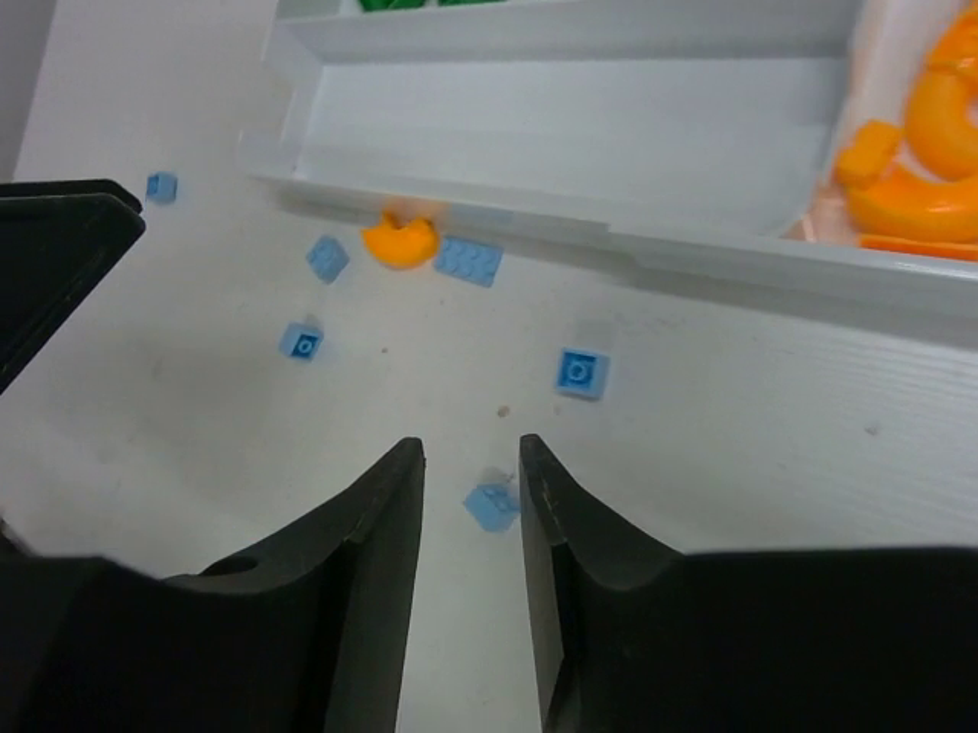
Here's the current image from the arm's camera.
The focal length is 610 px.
Going from the light blue brick near column 491, row 503 to the small blue brick near column 466, row 260 in camera left/right, up/down and forward/back terms: 11 mm left, 97 mm up and 31 mm forward.
The correct sideways move for the gripper to line up with the blue cube near column 582, row 374 is to the right.
The blue cube near column 582, row 374 is the target; the vertical direction the small blue brick near column 466, row 260 needs to travel in the image is down.
